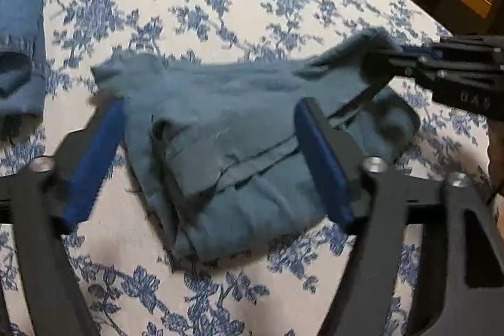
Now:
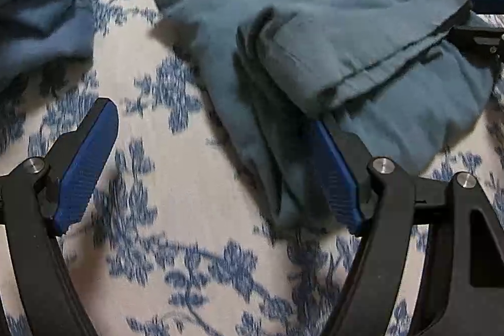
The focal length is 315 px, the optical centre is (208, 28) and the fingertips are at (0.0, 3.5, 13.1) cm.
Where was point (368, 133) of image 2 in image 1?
[253, 201]
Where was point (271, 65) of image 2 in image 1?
[169, 158]
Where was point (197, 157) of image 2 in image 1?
[117, 201]
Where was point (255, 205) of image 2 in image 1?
[159, 241]
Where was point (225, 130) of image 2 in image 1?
[139, 183]
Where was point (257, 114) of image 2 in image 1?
[163, 174]
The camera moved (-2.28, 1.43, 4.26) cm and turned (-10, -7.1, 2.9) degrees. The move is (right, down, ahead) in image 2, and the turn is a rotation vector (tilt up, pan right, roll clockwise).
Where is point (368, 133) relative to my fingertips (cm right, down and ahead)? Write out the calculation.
In image 1: (253, 201)
Lens distortion: too large to triangulate
Depth by eye ≈ 11.9 cm
Right of the camera ≈ 7.0 cm
Down from the camera ≈ 4.6 cm
Offset = (right, down, depth) - fingertips = (7.0, 4.6, 11.9) - (0.0, 3.5, 13.1) = (7.0, 1.1, -1.2) cm
Is that point where the fingertips would close? no
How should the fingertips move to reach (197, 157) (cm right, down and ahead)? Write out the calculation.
In image 1: (117, 201)
Lens distortion: too large to triangulate
Depth by eye ≈ 13.5 cm
Right of the camera ≈ -0.5 cm
Down from the camera ≈ 5.9 cm
Offset = (right, down, depth) - fingertips = (-0.5, 5.9, 13.5) - (0.0, 3.5, 13.1) = (-0.5, 2.4, 0.4) cm
Is that point where the fingertips would close? no
